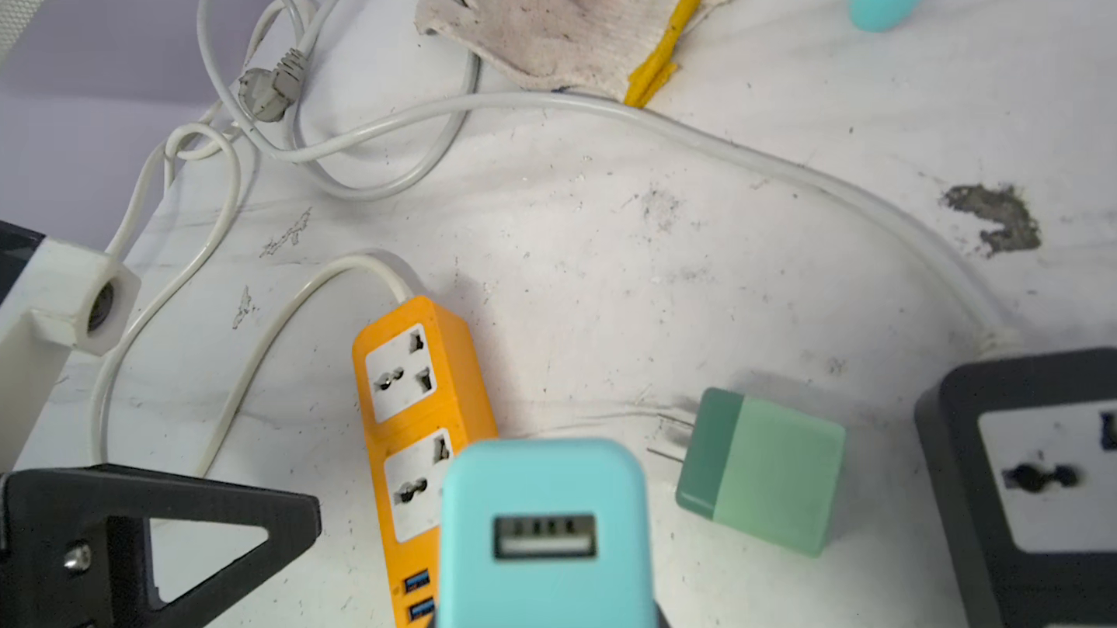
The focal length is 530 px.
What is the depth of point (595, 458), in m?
0.066
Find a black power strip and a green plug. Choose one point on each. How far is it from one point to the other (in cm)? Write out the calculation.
Black power strip: pixel (1097, 523), depth ≈ 13.1 cm
Green plug: pixel (763, 470), depth ≈ 17.0 cm
Gap across the image ≈ 6.7 cm
Depth gap = 17.0 − 13.1 = 3.9 cm
Straight-line distance = √(gap across the image² + depth gap²) = √(6.7² + 3.9²) = 7.8 cm
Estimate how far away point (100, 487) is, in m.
0.154
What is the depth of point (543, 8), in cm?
28.9
